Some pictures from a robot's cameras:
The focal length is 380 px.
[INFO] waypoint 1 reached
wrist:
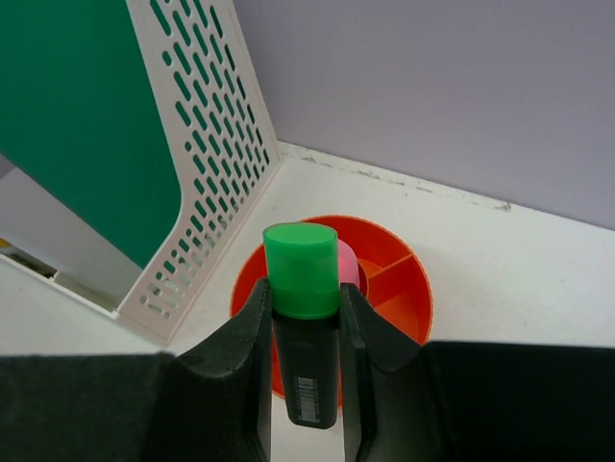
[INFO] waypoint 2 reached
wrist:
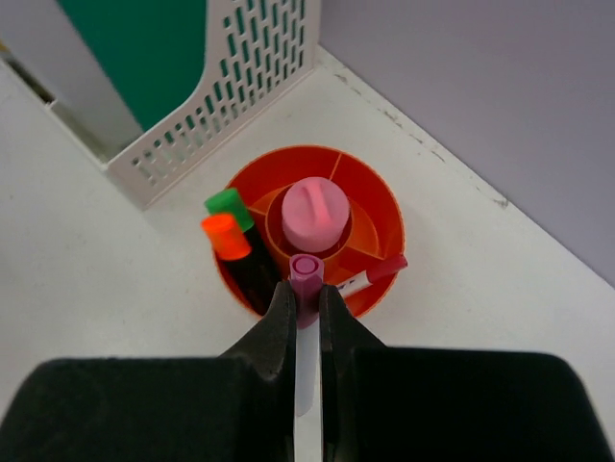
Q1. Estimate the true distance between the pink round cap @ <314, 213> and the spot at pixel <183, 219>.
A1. 20.6 cm.

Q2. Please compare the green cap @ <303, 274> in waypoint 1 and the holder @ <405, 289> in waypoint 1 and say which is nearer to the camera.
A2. The green cap.

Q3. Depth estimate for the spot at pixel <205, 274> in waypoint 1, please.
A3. 40.1 cm.

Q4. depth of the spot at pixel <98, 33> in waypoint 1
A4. 24.0 cm.

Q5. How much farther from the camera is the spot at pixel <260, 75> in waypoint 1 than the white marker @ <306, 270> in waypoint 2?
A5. 28.0 cm.

